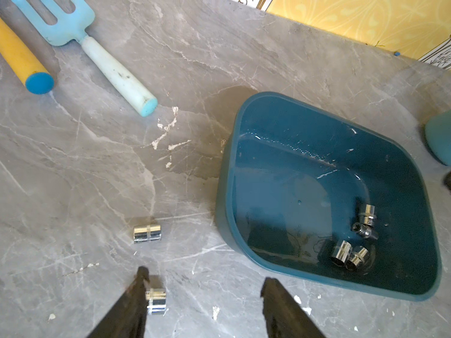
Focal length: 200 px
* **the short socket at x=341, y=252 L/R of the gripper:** Right
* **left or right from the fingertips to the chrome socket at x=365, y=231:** Right
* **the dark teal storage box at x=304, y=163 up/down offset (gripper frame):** Down by 2.3 cm
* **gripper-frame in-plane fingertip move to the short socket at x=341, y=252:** Right by 16.1 cm; down by 9.3 cm
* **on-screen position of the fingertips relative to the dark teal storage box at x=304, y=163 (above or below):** Below
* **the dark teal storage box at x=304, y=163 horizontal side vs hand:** Right
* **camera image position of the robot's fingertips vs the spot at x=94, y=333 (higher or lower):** Higher
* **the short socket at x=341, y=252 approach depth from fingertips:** 10.9 cm
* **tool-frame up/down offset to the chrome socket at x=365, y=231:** Down by 8.7 cm
